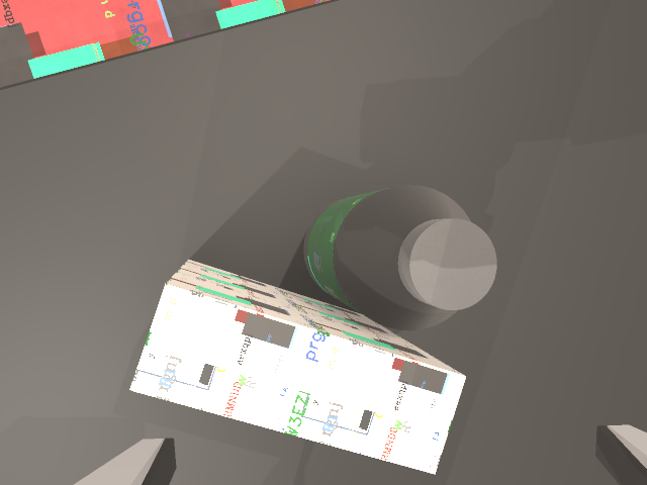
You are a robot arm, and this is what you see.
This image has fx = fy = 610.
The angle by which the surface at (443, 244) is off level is 0°.
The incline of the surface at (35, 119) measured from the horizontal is 0°.
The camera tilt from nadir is 10°.
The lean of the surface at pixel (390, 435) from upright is 90°.
